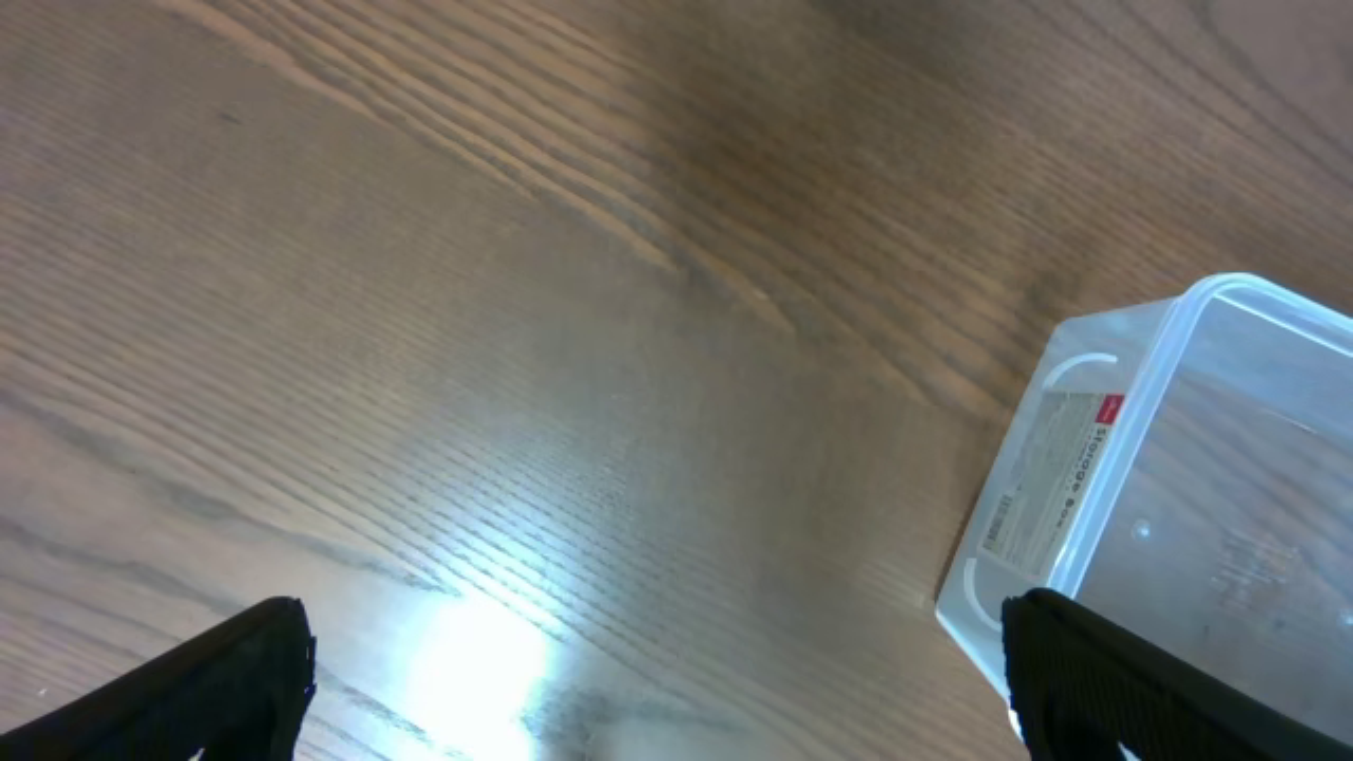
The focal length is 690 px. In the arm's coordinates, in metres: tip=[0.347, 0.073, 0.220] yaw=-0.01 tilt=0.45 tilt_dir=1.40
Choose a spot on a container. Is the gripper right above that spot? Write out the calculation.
Container: pixel (1168, 497)
Spot straight below the gripper: (640, 448)
Gap right in the picture: about 0.265 m
Gap up in the picture: about -0.025 m
Picture right, in the arm's axes = (cos(yaw), sin(yaw)) = (cos(-0.01), sin(-0.01)) = (1.000, -0.010)
Picture up, in the arm's axes = (-sin(yaw), cos(yaw)) = (0.010, 1.000)
Move = gap right * picture right + gap up * picture up = 0.265 * (1.000, -0.010) + (-0.025) * (0.010, 1.000) = (0.265, -0.028) m
Target = tip + move = (0.347, 0.073) + (0.265, -0.028) = (0.612, 0.045) m
Length of the move = sqrt(0.265^2 + (-0.028)^2) = 0.266 m
Lined up (within 0.02 m)? 0.266 >= 0.02, so no
